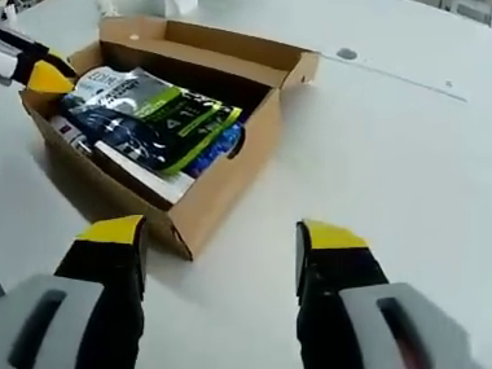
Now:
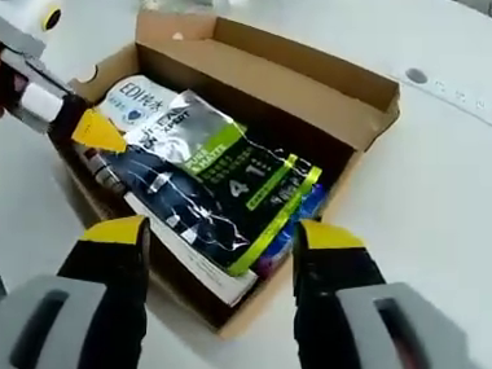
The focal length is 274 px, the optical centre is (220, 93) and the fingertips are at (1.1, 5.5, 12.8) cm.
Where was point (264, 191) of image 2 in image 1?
[193, 125]
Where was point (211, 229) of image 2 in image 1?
[151, 149]
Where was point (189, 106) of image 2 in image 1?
[139, 78]
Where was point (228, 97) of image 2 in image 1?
[171, 71]
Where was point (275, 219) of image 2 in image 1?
[201, 142]
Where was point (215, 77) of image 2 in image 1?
[161, 54]
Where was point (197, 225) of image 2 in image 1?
[140, 148]
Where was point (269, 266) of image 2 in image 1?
[198, 169]
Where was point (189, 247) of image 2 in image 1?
[134, 162]
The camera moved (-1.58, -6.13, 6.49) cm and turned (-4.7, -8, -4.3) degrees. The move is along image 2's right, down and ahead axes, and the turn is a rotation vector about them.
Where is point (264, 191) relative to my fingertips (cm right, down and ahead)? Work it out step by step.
Same point in image 1: (193, 125)
Lens distortion: small
Without the rotation = (193, 125) rotated by (4.7, 8, 4.3) degrees = (230, 102)
Parallax in y = 102 - 191 = -89 px
Pixels from centre = 102 - 93 = 9 px
Depth = (focal length · move down - pixels from centre · move ahead) / parallax = (274 · (-6.13) - 9 · 6.49) / (-89) = (-1679.62 - 58.41) / (-89) = -1738.03 / (-89) = 19.5 cm
Right of the camera ≈ 3.3 cm
Down from the camera ≈ 7.4 cm
From the fingertips = (right, down, depth) - fingertips = (3.3, 7.4, 19.5) - (1.1, 5.5, 12.8) = (2.2, 1.9, 6.7) cm
Would closing now pinch that exact spot? no
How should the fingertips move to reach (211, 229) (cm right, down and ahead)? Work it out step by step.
Same point in image 1: (151, 149)
Lens distortion: too large to triangulate
Depth by eye ≈ 16.6 cm
Right of the camera ≈ -0.6 cm
Down from the camera ≈ 9.1 cm
From the fingertips = (right, down, depth) - fingertips = (-0.6, 9.1, 16.6) - (1.1, 5.5, 12.8) = (-1.7, 3.6, 3.8) cm
Would closing now pinch that exact spot? no
